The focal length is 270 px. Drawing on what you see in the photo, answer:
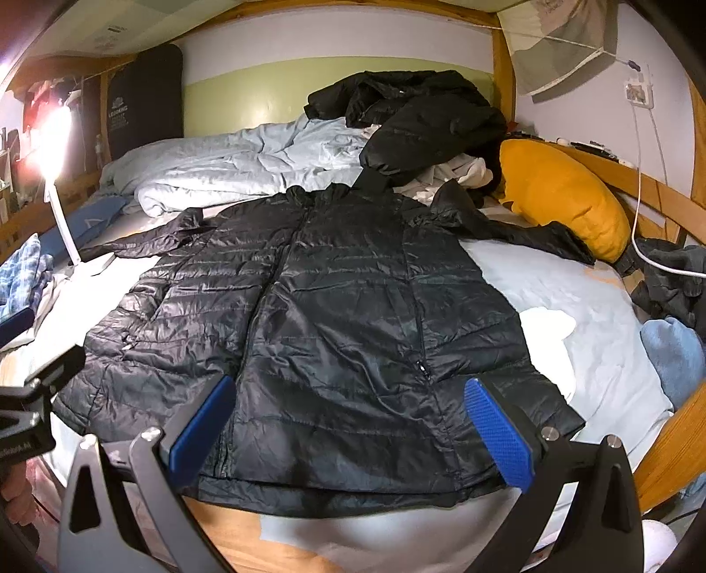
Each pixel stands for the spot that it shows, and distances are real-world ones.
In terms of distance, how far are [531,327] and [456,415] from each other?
0.15 m

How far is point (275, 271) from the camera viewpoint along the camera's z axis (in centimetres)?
37.2

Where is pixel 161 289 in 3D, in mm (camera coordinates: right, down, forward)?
(-287, -13, 343)

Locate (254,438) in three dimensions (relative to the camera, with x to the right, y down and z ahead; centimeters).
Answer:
(-7.2, 10.6, 17.6)

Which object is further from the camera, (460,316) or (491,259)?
(491,259)

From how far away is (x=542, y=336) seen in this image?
0.809 ft

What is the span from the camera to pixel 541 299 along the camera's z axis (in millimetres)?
308

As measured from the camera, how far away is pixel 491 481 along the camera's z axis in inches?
5.92

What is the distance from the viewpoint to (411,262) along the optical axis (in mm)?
367

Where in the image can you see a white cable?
(639, 192)

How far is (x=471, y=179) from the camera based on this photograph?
0.72 m

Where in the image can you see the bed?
(595, 308)

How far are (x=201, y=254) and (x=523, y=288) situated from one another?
1.732 feet

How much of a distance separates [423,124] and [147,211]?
943 mm

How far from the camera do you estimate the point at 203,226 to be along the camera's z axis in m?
0.55

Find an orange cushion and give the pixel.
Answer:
[569,198]

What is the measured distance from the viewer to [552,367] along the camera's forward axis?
0.716 feet

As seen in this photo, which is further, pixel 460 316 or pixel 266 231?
pixel 266 231

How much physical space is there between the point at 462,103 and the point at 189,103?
3.835ft

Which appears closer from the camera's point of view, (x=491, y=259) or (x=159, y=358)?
(x=159, y=358)
